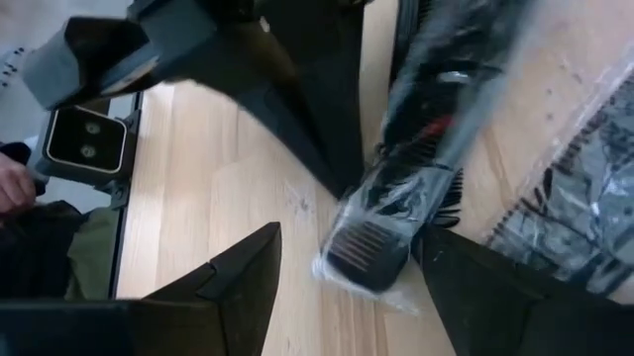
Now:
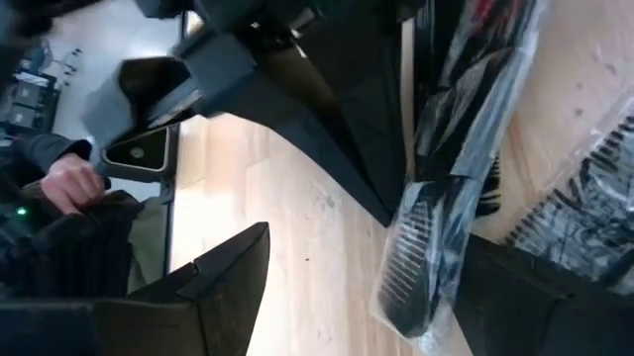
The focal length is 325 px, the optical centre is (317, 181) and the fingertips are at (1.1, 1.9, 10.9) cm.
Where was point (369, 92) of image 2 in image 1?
[326, 73]
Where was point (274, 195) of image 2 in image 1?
[243, 200]
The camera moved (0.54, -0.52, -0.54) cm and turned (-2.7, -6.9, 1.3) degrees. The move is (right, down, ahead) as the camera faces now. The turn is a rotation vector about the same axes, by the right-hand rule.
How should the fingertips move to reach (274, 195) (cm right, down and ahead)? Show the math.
Match in image 1: (243, 200)
Lens distortion: small, but the shift is too small to rely on once the turn is undone
Estimated depth ≈ 17.5 cm
Right of the camera = (x − centre x) × depth ÷ focal length = (274 − 317) × 17.5 ÷ 325 = -2.3 cm
Down from the camera = (y − centre y) × depth ÷ focal length = (195 − 181) × 17.5 ÷ 325 = 0.8 cm
Offset = (right, down, depth) − fingertips = (-2.3, 0.8, 17.5) − (1.1, 1.9, 10.9) = (-3.4, -1.1, 6.6) cm
Would the fingertips close on that exact spot? no
